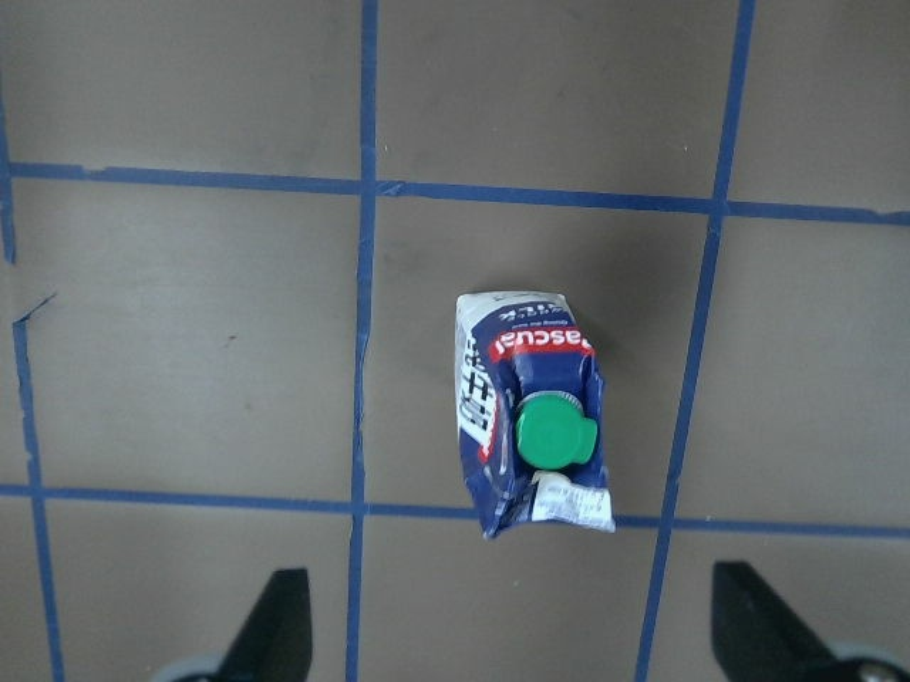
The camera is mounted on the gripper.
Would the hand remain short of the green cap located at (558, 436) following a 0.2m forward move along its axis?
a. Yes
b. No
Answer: b.
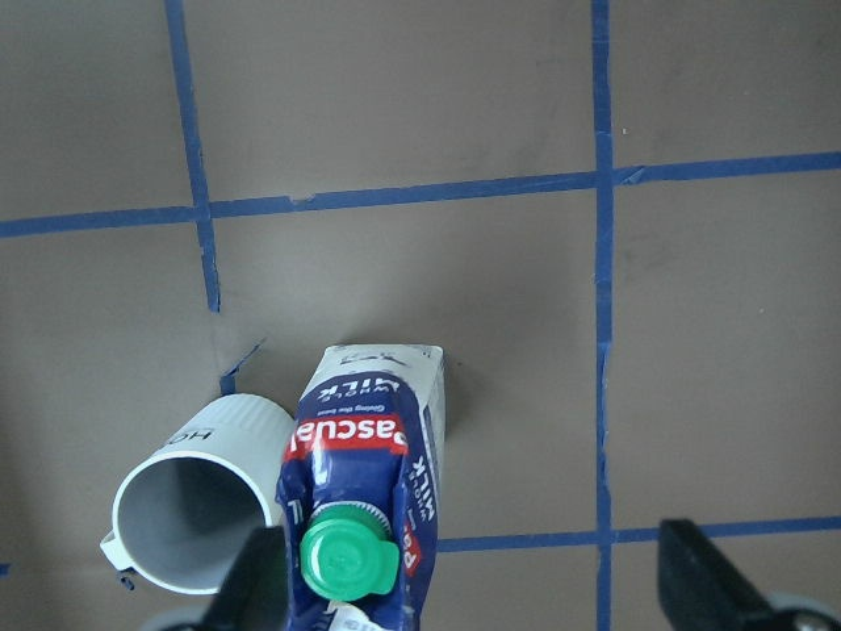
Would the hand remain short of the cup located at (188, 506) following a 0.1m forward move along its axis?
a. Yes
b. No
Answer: a.
